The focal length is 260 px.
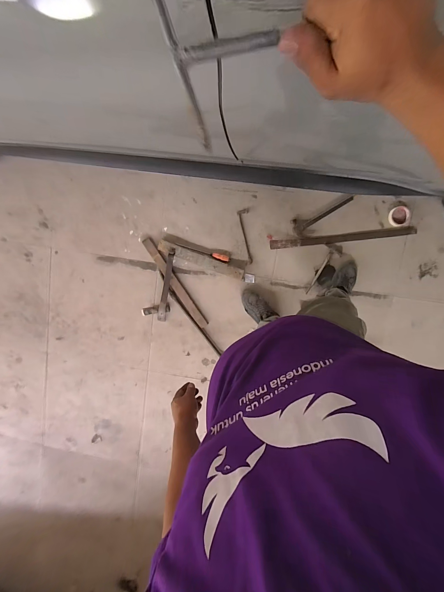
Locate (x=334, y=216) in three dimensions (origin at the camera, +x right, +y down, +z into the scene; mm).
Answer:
(537, -380, 1225)

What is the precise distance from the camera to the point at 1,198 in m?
1.399

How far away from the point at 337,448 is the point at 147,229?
4.249ft

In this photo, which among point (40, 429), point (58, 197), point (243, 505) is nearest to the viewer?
point (243, 505)

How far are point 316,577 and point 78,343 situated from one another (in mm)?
1545

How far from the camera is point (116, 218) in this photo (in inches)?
51.62

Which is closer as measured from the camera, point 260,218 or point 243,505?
point 243,505

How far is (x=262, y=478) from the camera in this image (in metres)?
0.234

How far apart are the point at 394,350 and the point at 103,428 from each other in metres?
1.628

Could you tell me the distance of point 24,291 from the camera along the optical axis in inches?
55.14

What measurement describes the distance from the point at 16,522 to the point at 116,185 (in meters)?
2.157

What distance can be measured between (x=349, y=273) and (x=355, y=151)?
52.7 centimetres

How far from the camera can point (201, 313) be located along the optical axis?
1.347 meters

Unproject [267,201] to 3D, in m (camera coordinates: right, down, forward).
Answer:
(0.226, -0.467, 1.259)

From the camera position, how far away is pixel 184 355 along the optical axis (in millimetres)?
1375

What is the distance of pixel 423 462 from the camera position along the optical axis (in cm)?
17.1

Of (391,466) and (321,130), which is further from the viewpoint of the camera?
(321,130)

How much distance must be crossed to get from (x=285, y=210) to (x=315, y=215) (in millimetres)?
146

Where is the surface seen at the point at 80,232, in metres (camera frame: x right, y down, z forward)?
(-0.754, -0.339, 1.363)

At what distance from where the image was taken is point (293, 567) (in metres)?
0.170

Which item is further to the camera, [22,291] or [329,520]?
[22,291]

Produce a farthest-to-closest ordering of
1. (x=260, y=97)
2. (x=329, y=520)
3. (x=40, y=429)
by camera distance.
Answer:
1. (x=40, y=429)
2. (x=260, y=97)
3. (x=329, y=520)

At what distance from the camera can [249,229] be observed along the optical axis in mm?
1280
